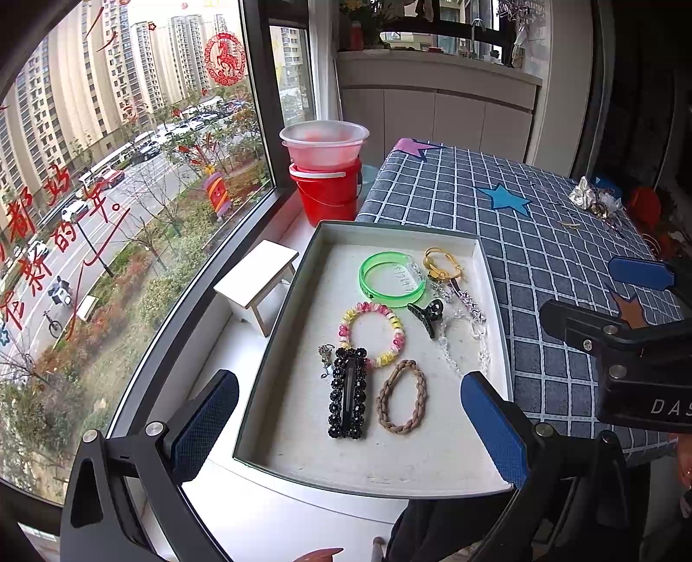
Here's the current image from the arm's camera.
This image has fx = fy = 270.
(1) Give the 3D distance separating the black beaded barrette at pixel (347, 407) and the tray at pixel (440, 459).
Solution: 9 centimetres
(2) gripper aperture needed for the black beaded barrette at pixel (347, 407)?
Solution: Maybe 3 centimetres.
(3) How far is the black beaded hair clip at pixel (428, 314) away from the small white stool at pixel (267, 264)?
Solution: Around 73 centimetres.
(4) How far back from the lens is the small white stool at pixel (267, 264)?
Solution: Around 88 centimetres.
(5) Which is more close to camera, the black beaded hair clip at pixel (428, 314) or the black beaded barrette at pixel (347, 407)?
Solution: It looks like the black beaded barrette is nearer.
